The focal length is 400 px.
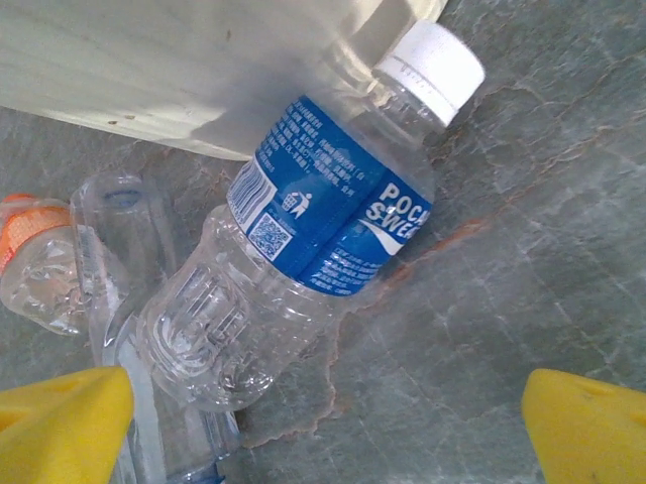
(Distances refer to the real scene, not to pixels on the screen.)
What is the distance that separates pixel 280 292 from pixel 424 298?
0.061 meters

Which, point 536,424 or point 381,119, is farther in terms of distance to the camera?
point 381,119

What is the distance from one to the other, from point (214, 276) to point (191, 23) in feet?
0.265

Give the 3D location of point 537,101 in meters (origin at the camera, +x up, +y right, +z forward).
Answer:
(0.051, 0.078, 0.144)

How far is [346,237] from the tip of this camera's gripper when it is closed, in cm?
4.6

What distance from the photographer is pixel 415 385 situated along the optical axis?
15.9 centimetres

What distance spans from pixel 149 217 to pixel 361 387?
0.148 m

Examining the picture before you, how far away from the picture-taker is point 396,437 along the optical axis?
162mm

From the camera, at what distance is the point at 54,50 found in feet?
0.330

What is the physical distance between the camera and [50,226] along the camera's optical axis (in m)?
0.244

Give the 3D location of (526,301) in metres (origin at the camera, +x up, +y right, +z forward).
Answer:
(-0.023, 0.072, 0.141)

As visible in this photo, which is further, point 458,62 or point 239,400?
point 239,400

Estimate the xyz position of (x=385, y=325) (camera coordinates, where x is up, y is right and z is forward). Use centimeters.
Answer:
(-3.7, 2.5, 16.8)

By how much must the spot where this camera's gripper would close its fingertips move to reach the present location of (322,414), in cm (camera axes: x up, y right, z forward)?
(-4.5, -0.2, 8.6)

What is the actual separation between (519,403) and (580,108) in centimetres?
10.7

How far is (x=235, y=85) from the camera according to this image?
133 mm

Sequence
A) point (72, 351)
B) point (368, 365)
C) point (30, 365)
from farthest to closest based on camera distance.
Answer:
point (30, 365)
point (72, 351)
point (368, 365)

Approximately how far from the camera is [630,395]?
0.076 metres

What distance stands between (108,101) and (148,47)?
0.108 ft

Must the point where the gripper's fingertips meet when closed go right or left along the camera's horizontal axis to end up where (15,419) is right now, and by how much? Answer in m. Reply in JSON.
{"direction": "left", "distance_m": 0.055}

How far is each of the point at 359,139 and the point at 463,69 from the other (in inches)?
1.56

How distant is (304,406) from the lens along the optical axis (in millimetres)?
185

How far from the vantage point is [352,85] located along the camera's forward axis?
160mm

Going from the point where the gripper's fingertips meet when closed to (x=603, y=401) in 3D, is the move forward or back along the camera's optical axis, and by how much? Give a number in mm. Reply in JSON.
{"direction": "back", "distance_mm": 19}

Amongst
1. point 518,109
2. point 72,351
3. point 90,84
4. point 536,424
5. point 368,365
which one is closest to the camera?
point 536,424

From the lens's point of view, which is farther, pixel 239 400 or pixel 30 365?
pixel 30 365

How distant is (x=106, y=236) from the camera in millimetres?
210
